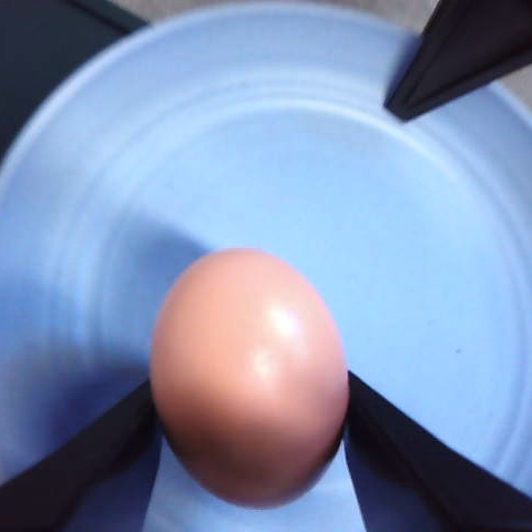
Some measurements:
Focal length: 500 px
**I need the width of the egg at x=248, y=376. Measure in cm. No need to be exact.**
4 cm

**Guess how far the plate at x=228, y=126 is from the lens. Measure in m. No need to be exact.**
0.19 m

